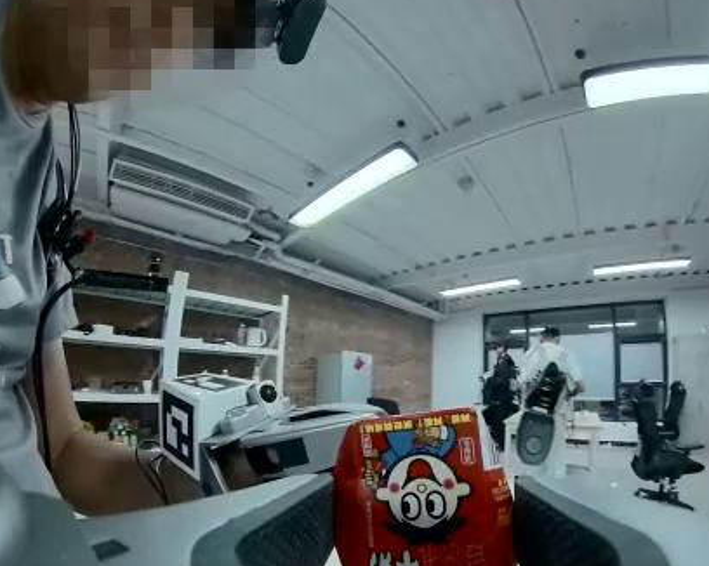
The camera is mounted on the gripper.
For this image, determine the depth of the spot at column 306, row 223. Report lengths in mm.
Approximately 2401 millimeters
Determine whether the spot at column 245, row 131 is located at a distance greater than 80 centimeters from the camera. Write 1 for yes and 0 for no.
1
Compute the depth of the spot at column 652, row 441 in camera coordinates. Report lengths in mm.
Approximately 921 millimeters
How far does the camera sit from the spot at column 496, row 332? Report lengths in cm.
Approximately 471.6 centimeters
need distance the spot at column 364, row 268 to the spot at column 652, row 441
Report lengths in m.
Approximately 4.162 meters
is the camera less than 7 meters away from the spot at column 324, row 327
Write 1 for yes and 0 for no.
1
